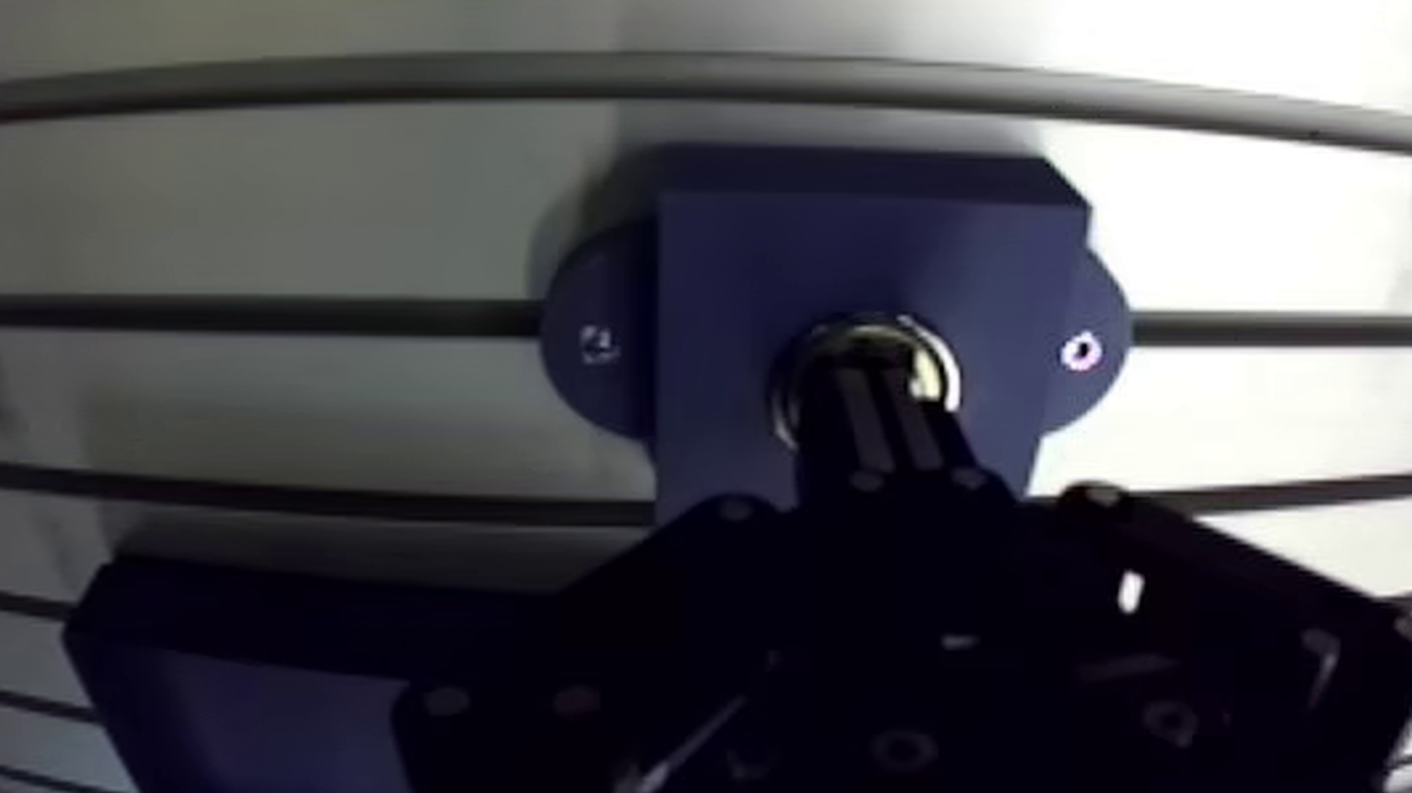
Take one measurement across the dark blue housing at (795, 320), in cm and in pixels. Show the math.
True size: about 11.5 cm
Edges: (540, 345), (1119, 290)
Apparent size = sqrt((1119 - 540)^2 + (345 - 290)^2) = 582 px
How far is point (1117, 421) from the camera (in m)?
0.217
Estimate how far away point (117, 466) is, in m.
0.218
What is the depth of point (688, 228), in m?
0.167
